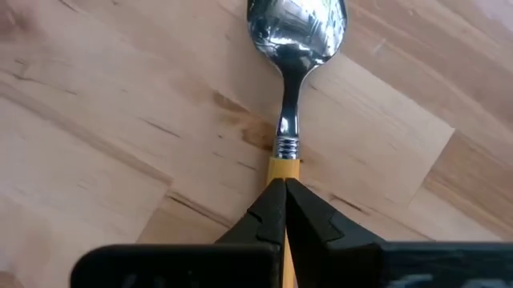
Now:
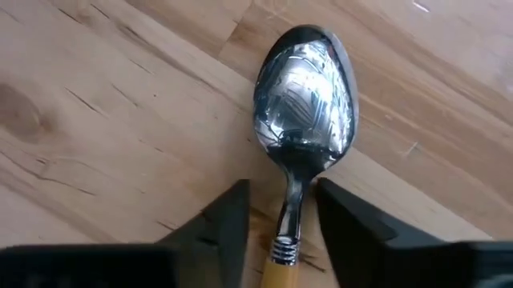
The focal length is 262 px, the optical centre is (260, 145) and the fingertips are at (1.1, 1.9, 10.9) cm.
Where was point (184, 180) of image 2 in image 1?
[169, 79]
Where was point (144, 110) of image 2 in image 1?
[124, 8]
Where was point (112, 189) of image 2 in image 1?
[95, 88]
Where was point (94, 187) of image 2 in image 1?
[76, 87]
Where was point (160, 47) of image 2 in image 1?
out of view
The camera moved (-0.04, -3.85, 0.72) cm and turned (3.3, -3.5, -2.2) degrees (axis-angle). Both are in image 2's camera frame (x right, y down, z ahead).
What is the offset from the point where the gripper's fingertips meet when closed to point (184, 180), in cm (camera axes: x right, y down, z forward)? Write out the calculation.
Same point in image 1: (169, 79)
Lens distortion: small
Without the rotation = (169, 79) rotated by (-3.3, 3.5, 2.2) degrees = (190, 93)
Disparity in y = 93 - 180 = -87 px
Pixels from centre = 93 - 145 = -52 px
Depth = (focal length × move down - pixels from centre × move ahead) / disparity = (262 × (-3.85) - (-52) × 0.72) / (-87) = (-1008.7 - (-37.44)) / (-87) = -971.26 / (-87) = 11.2 cm
Right of the camera = (x - centre x) × depth / focal length = (184 - 260) × 11.2 / 262 = -3.2 cm
Down from the camera = (y - centre y) × depth / focal length = (180 - 145) × 11.2 / 262 = 1.5 cm
Offset = (right, down, depth) - fingertips = (-3.2, 1.5, 11.2) - (1.1, 1.9, 10.9) = (-4.3, -0.4, 0.3) cm
Would the fingertips close on that exact spot? maybe
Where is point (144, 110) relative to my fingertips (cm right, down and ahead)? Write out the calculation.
Same point in image 1: (124, 8)
Lens distortion: small
Without the rotation = (124, 8) rotated by (-3.3, 3.5, 2.2) degrees = (152, 26)
Disparity in y = 26 - 110 = -84 px
Pixels from centre = 26 - 145 = -119 px
Depth = (focal length × move down - pixels from centre × move ahead) / disparity = (262 × (-3.85) - (-119) × 0.72) / (-84) = (-1008.7 - (-85.68)) / (-84) = -923.02 / (-84) = 11.0 cm
Right of the camera = (x - centre x) × depth / focal length = (144 - 260) × 11.0 / 262 = -4.9 cm
Down from the camera = (y - centre y) × depth / focal length = (110 - 145) × 11.0 / 262 = -1.5 cm
Offset = (right, down, depth) - fingertips = (-4.9, -1.5, 11.0) - (1.1, 1.9, 10.9) = (-6.0, -3.4, 0.1) cm
Would the fingertips close on that exact spot? no
